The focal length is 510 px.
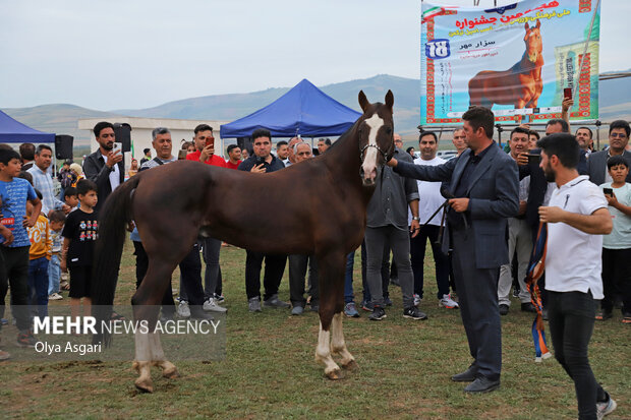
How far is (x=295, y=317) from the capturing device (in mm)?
7098

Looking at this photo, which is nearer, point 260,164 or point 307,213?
point 307,213

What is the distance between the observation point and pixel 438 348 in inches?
222

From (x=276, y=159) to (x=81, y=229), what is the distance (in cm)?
286

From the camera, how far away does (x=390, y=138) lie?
4.80 metres

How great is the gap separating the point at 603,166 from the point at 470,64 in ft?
15.7

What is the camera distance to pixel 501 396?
427cm

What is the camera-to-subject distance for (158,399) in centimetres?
421

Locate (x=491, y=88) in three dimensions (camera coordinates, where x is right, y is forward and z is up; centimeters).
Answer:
(380, 1108, 262)

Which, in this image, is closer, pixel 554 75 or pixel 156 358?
pixel 156 358

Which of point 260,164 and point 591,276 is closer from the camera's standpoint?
point 591,276

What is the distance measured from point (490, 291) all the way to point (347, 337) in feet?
7.26

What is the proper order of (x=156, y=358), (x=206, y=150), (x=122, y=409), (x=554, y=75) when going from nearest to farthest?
(x=122, y=409), (x=156, y=358), (x=206, y=150), (x=554, y=75)

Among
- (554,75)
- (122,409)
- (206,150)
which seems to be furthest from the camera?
(554,75)

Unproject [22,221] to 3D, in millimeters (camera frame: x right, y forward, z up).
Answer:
(-3132, 5480, -120)

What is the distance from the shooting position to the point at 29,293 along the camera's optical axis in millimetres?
5980

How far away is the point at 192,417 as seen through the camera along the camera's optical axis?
3824 millimetres

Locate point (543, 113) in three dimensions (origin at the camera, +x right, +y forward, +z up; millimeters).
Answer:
(4730, 10602, 2002)

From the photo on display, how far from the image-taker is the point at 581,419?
3324mm

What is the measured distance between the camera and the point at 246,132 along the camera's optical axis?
40.5ft

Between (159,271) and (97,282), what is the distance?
64cm

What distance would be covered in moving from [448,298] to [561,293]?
4.35 m

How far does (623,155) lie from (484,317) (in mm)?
4252
